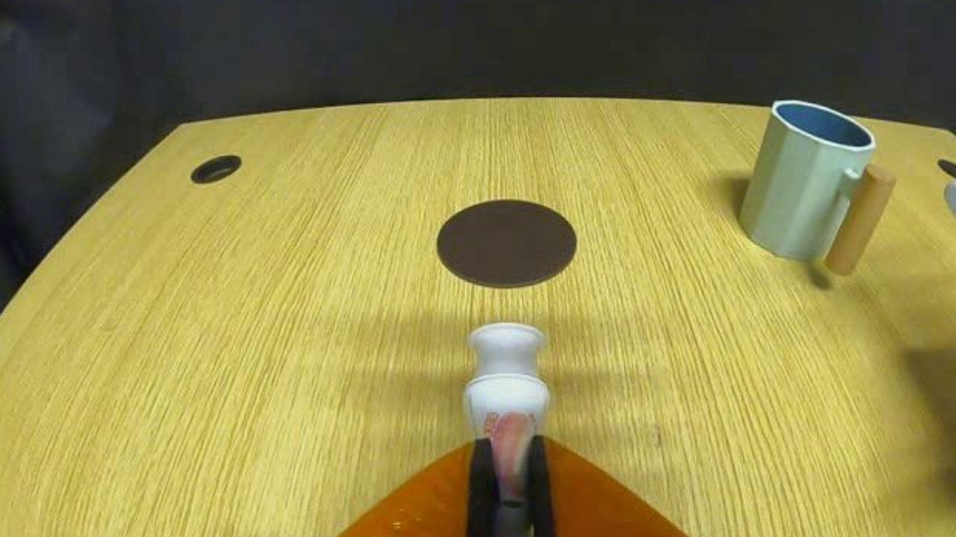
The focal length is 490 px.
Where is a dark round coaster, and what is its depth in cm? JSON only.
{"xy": [507, 243], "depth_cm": 35.2}
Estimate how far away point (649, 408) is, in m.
0.248
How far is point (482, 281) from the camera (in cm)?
32.3
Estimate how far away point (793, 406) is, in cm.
24.1
